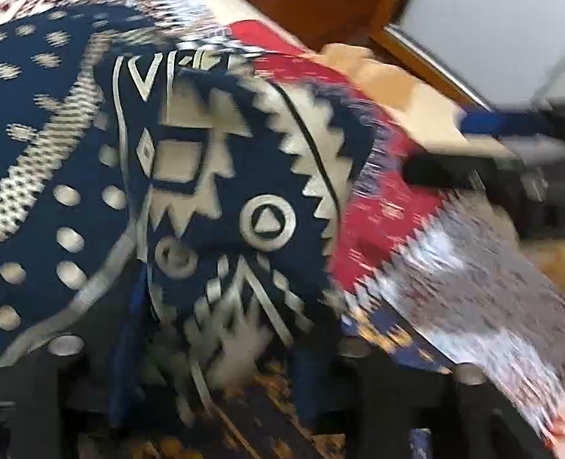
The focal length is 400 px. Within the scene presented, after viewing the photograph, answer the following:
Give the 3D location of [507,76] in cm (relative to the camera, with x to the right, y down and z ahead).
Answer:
(66.1, -39.6, 94.6)

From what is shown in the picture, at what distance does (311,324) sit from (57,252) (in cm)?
9.4

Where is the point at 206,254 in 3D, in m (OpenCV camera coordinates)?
(-0.018, 0.006, 0.095)

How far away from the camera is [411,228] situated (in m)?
0.283

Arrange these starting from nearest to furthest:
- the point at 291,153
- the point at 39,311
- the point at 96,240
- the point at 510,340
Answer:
the point at 291,153, the point at 39,311, the point at 96,240, the point at 510,340

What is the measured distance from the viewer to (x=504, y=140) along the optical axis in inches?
8.70

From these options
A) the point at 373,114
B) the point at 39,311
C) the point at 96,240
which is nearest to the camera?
the point at 39,311

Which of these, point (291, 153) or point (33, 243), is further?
point (33, 243)

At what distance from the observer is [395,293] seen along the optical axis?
251 millimetres

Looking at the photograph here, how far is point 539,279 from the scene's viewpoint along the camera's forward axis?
0.270 meters

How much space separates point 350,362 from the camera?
0.079m

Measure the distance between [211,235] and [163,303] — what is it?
0.023 meters

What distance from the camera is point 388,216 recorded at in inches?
11.15

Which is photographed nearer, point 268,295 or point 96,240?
point 268,295

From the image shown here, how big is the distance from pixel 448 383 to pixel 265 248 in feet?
0.173

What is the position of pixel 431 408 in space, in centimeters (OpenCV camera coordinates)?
(3.2, 3.7, 7.3)

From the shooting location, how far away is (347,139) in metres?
0.090

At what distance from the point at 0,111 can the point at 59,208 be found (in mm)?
59

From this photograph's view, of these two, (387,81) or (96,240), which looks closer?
(96,240)

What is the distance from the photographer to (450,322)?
24.5 centimetres

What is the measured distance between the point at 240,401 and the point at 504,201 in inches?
5.42

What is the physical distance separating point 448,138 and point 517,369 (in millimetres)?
204

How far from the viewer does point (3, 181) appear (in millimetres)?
128
